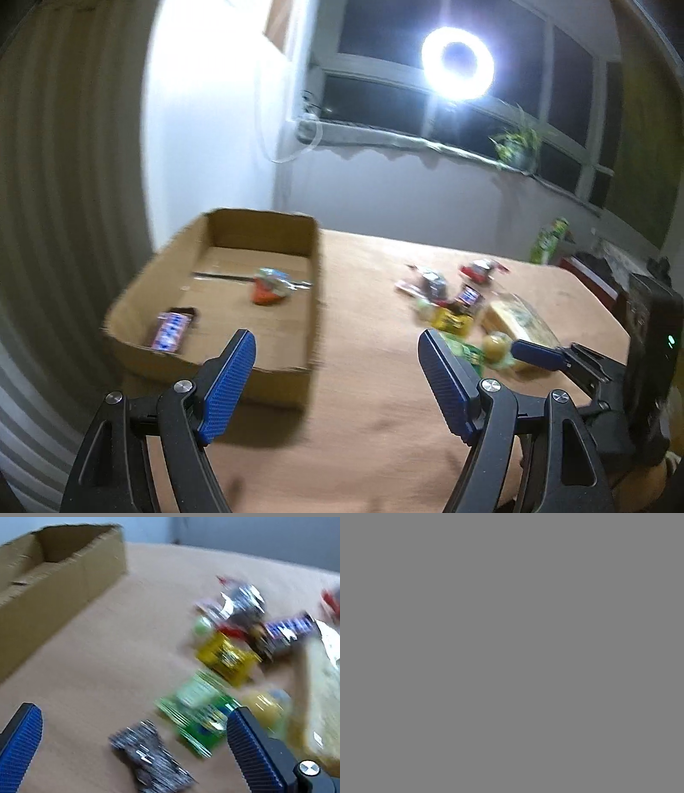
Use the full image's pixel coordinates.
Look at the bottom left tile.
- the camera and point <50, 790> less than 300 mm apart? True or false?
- true
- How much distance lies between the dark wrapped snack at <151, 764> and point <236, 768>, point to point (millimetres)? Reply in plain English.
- Between the dark wrapped snack at <151, 764> and point <236, 768>, the distance is 49 mm.
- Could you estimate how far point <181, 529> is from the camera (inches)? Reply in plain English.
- Relative to the camera, point <181, 529> sits at a depth of 32.9 in.
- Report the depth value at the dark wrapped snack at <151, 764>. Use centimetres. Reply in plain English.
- The depth of the dark wrapped snack at <151, 764> is 15.2 cm.
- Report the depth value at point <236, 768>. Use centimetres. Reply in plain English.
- Point <236, 768> is at a depth of 15.5 cm.
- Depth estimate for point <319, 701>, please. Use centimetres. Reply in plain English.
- Point <319, 701> sits 14.8 cm from the camera.
